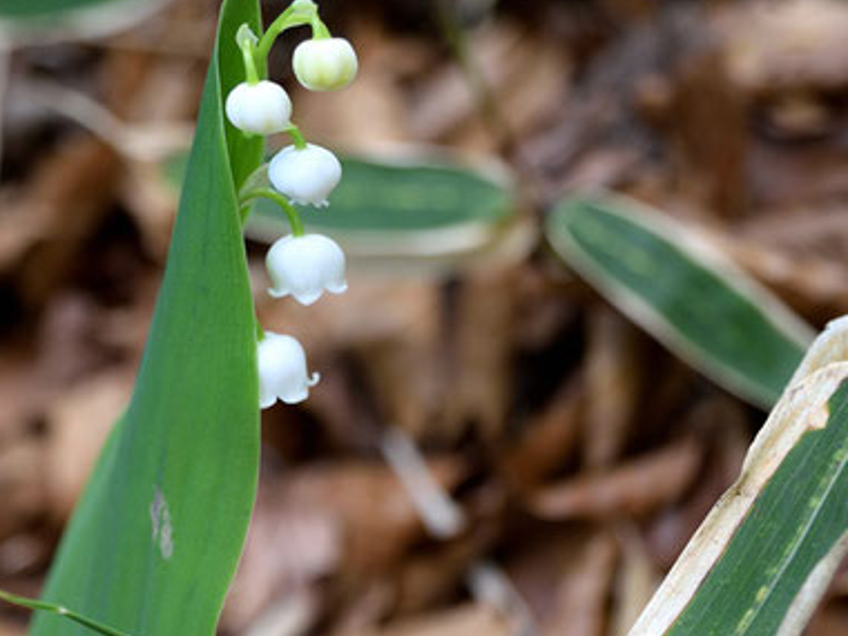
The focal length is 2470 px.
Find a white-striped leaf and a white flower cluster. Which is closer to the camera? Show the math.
White-striped leaf: pixel (681, 291), depth ≈ 50.8 cm
White flower cluster: pixel (293, 186), depth ≈ 32.7 cm
Depths: 32.7 < 50.8
Answer: white flower cluster
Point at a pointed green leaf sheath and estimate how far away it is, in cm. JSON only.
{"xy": [150, 590], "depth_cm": 34.2}
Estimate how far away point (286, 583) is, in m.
0.568
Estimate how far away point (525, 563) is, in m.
0.550
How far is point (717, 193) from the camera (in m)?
0.583
